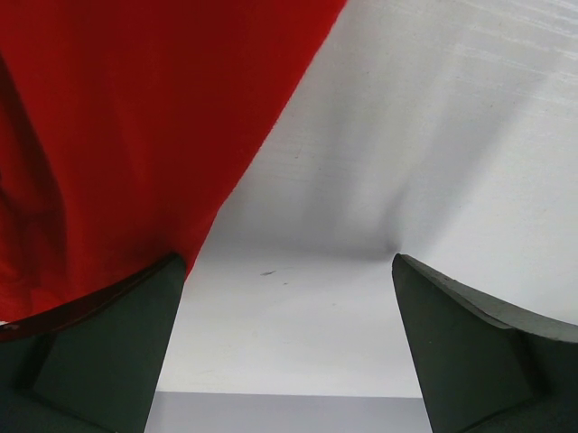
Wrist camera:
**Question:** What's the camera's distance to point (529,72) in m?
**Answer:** roughly 0.078 meters

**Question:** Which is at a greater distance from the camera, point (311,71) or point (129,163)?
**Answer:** point (129,163)

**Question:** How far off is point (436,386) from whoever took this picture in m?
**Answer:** roughly 0.101 meters

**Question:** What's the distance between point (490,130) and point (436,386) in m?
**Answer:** roughly 0.076 meters

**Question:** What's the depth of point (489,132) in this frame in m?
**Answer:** roughly 0.092 meters

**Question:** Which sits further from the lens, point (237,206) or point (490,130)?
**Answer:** point (237,206)

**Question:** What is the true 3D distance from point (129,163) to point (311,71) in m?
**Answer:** roughly 0.058 meters

